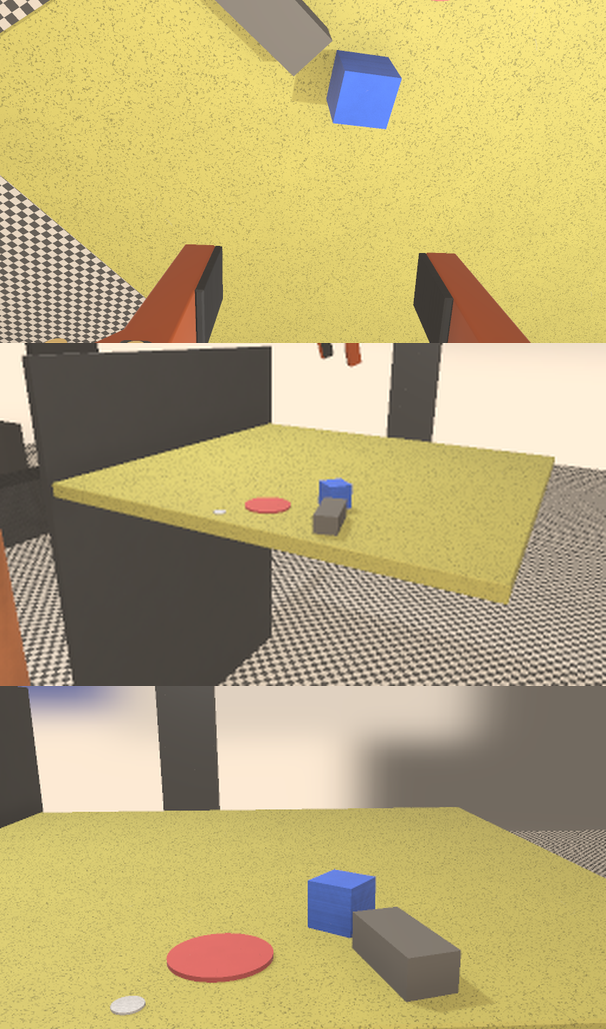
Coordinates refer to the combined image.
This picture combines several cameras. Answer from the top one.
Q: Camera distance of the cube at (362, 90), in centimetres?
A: 34.9 cm from the camera.
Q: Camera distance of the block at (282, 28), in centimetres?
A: 33.1 cm from the camera.
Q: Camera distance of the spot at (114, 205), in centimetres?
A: 45.1 cm from the camera.
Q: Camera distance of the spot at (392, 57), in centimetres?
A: 38.4 cm from the camera.
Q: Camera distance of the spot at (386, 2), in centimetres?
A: 35.7 cm from the camera.
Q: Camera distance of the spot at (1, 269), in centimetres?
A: 163.9 cm from the camera.
